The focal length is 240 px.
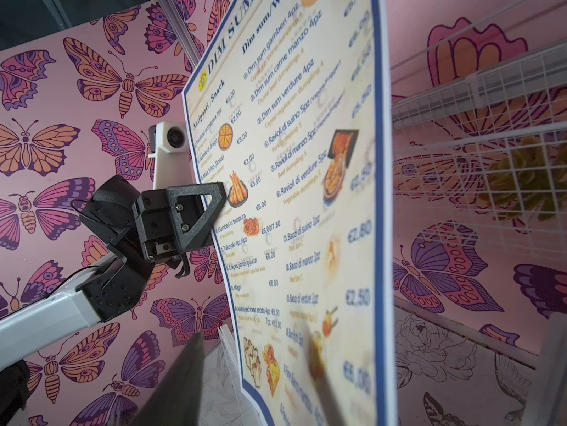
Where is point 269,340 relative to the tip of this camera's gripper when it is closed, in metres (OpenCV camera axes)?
(-0.002, 0.044, 0.094)

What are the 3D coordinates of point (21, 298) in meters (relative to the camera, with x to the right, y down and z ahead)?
(-0.683, 0.207, 0.557)

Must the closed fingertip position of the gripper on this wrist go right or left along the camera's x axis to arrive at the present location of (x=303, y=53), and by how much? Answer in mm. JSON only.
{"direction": "right", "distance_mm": 20}

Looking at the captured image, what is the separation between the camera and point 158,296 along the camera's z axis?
0.722 metres

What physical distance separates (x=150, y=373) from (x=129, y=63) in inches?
34.88

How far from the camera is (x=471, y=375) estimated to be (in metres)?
0.421

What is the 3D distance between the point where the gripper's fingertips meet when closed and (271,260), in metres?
0.085

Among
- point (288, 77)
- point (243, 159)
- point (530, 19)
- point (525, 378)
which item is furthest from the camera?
point (525, 378)

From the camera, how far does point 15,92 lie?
53.1 centimetres

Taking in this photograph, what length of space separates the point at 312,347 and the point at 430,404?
0.405 meters

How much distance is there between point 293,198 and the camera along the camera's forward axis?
0.490ft

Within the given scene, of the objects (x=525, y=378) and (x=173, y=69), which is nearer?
(x=525, y=378)

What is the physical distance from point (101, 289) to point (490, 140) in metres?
0.510

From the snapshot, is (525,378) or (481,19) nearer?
(481,19)

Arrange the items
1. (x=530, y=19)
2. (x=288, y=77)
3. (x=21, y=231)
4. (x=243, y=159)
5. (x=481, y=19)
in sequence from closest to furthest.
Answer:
(x=288, y=77), (x=243, y=159), (x=530, y=19), (x=481, y=19), (x=21, y=231)

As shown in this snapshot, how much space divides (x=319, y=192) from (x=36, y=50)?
2.848ft

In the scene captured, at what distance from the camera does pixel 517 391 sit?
38.4cm

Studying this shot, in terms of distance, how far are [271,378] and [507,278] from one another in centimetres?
39.8

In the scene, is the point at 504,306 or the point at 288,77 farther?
the point at 504,306

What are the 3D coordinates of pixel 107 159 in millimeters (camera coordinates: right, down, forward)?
(-508, -143, 638)

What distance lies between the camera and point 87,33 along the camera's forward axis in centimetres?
59.8

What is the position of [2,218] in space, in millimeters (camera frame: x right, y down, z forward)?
(-707, 14, 531)

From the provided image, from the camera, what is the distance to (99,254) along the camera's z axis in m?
0.640

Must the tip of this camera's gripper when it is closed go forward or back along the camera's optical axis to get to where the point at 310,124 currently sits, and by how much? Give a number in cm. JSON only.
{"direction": "forward", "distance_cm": 3.3}

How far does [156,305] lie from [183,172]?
60.8 centimetres

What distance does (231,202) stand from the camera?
0.213m

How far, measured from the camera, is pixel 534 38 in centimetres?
24.8
